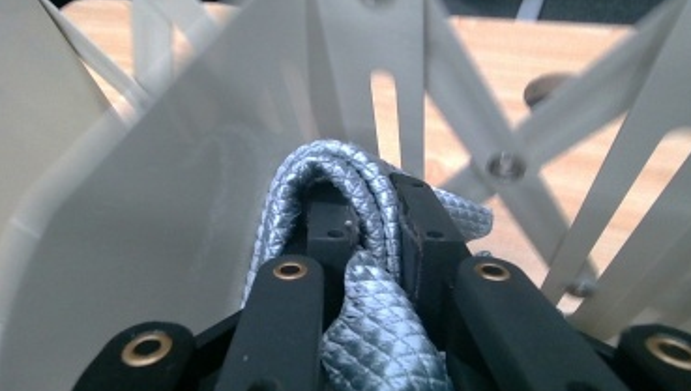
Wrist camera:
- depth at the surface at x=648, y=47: 7.8 cm
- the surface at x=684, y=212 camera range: 10.5 cm
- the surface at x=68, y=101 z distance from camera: 13.9 cm
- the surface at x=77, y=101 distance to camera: 14.2 cm
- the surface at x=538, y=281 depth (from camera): 18.6 cm
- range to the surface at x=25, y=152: 13.4 cm
